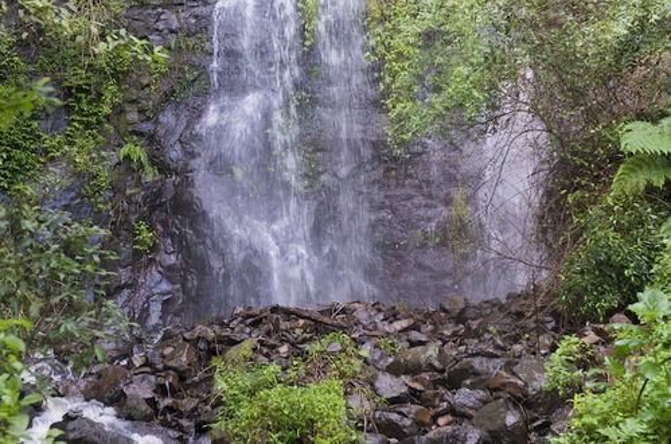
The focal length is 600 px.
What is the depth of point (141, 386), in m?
5.92
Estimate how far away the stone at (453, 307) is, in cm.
822.7
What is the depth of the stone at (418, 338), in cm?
682.8
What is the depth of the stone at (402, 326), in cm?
732.8
